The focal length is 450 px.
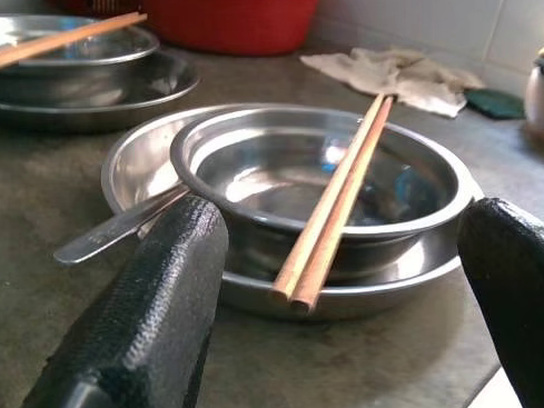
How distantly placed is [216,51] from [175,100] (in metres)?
0.256

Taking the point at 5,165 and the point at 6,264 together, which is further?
the point at 5,165

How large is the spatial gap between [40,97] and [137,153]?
10.5 cm

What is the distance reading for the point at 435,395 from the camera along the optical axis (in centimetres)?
16.2

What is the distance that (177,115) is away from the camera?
27.5 cm

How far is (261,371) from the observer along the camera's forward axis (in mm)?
165

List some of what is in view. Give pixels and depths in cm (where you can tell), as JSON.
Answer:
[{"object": "spoon", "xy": [116, 230], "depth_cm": 16.3}, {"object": "steel bowl", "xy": [320, 177]}, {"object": "steel plate", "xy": [131, 166], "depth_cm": 23.5}]

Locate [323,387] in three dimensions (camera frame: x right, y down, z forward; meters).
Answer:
(0.018, 0.065, 0.161)

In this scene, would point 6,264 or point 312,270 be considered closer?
point 312,270

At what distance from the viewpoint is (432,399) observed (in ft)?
0.526

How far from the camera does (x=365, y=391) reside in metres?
0.161

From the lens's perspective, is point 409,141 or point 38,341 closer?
point 38,341

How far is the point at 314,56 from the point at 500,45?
23.2 centimetres

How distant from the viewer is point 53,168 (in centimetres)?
27.4

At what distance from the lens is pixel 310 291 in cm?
12.4

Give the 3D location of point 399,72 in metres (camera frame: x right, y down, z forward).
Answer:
(0.164, -0.168, 0.556)

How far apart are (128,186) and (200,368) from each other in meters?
0.159

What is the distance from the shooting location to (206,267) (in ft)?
0.272
